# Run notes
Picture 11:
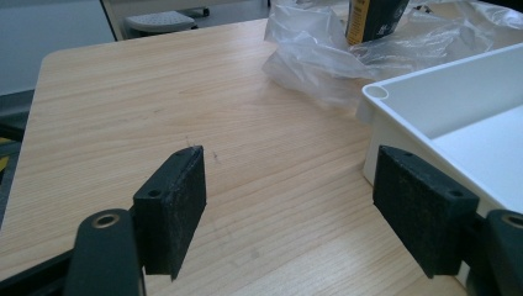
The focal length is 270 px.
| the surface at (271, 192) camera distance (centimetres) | 23 |
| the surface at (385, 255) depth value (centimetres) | 19 |
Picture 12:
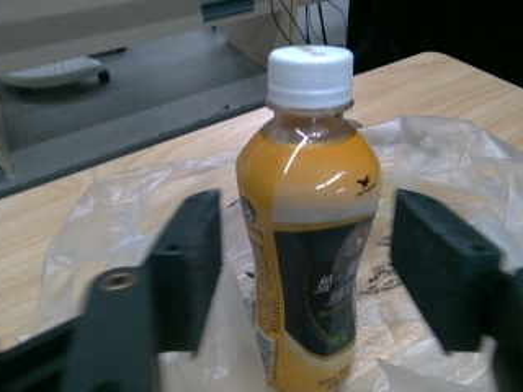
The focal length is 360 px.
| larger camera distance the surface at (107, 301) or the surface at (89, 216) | surface at (89, 216) |
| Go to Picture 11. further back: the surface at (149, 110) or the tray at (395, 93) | surface at (149, 110) |
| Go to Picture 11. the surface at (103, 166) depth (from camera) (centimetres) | 25 |
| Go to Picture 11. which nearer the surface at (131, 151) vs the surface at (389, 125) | surface at (389, 125) |
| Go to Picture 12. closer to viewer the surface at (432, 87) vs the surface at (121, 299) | surface at (121, 299) |
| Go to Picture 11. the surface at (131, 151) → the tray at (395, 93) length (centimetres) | 24 |
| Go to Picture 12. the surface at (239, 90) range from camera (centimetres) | 162 |
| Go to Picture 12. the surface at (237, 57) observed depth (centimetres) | 185 |
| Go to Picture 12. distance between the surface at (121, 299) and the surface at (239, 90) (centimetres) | 164 |
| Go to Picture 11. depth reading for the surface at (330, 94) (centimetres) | 28 |
